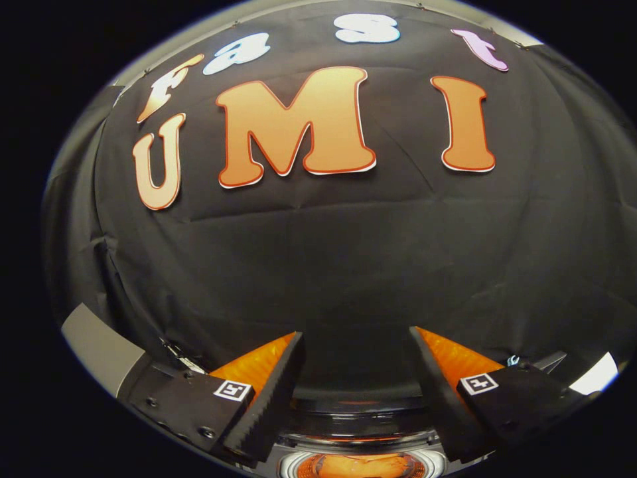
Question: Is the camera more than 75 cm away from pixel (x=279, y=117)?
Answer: no

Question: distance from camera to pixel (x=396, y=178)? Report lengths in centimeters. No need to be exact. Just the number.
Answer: 43

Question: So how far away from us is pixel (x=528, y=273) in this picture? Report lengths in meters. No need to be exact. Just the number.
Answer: 0.45

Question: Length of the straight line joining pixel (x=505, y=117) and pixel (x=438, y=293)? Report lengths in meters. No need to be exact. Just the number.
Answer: 0.64

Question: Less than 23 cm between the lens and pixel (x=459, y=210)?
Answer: no

